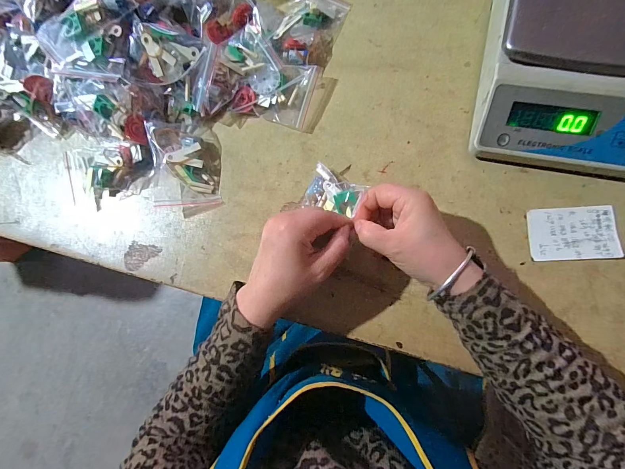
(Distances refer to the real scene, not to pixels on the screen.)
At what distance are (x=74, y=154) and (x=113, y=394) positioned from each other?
107.5cm

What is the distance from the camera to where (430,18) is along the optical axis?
0.403 m

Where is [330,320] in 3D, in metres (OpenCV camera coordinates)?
(0.022, 0.104, 0.371)

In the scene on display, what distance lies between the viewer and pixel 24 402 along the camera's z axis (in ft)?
3.741

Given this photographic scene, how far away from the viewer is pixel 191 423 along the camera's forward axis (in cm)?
31.2

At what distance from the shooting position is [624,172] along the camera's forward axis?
330mm

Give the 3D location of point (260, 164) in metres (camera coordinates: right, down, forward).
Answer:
(-0.069, -0.092, 0.407)

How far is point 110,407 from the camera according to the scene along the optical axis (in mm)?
1130

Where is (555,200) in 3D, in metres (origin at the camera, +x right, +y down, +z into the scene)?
(0.279, -0.039, 0.354)

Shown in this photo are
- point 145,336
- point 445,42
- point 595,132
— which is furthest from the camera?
point 145,336

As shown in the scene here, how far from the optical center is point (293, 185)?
0.397m

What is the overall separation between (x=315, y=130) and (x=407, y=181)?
0.445 ft

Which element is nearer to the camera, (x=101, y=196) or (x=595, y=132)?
(x=595, y=132)

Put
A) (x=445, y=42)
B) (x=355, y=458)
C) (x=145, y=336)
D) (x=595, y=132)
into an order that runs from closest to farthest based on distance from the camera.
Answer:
(x=355, y=458) < (x=595, y=132) < (x=445, y=42) < (x=145, y=336)

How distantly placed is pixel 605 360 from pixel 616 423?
100 millimetres

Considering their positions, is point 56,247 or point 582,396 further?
point 56,247

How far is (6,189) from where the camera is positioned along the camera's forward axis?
17.70 inches

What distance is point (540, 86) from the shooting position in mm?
317

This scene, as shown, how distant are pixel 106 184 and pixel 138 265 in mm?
119

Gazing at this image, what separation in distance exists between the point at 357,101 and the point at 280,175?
0.452ft

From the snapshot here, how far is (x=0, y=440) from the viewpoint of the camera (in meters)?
1.152

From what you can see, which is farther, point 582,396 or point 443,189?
point 443,189

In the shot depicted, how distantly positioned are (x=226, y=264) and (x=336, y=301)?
0.148 meters
